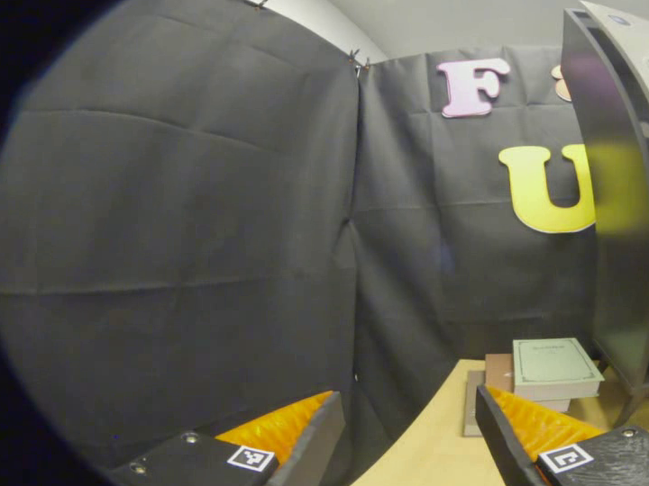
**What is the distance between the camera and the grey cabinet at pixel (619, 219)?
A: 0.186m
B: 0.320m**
B

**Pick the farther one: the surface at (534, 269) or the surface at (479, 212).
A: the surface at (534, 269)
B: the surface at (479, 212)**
B

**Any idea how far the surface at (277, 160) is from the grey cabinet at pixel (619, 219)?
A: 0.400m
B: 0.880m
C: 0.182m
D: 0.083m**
B

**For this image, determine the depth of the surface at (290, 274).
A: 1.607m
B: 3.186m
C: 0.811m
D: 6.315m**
C

